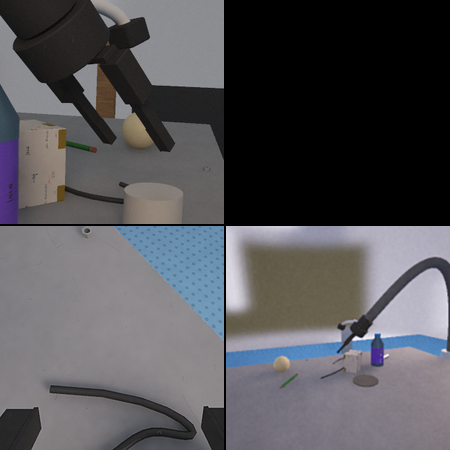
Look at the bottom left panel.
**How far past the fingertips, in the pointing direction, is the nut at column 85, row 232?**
0.163 metres.

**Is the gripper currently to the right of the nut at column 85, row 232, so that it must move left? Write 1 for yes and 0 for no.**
1

